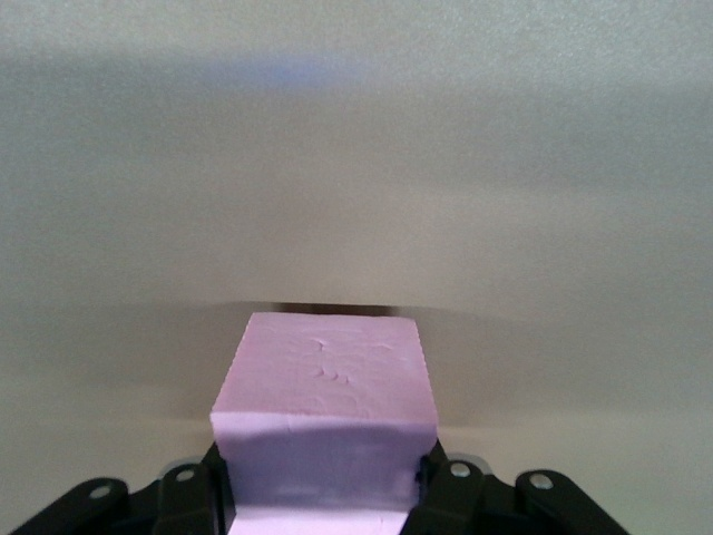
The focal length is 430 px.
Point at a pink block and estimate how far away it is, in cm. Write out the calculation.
Location: (325, 420)
Endpoints: (213, 408), (436, 417)
Apparent size = √((436 - 213)² + (417 - 408)²) = 223 px
Physical size ≈ 6.0 cm
Depth = focal length · physical size / apparent size = 430 · 6.0 / 223 = 11.6 cm
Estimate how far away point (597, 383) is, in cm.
20.0
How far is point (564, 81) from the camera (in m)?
0.14
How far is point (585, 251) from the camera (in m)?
0.17
